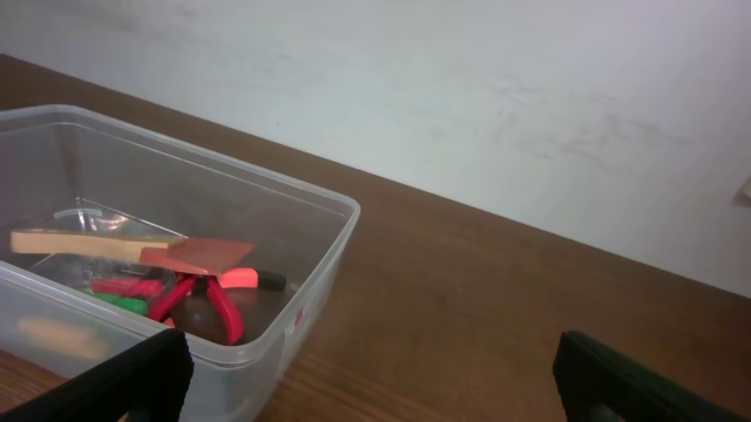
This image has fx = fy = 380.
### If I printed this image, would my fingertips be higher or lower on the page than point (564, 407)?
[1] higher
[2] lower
1

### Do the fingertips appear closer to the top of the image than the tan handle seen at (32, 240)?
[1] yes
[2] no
2

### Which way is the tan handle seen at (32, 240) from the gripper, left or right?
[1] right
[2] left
2

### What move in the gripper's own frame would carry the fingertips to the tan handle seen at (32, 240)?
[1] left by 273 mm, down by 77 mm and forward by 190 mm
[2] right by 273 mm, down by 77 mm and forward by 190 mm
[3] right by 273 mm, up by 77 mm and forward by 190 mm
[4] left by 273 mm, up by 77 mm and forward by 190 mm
1

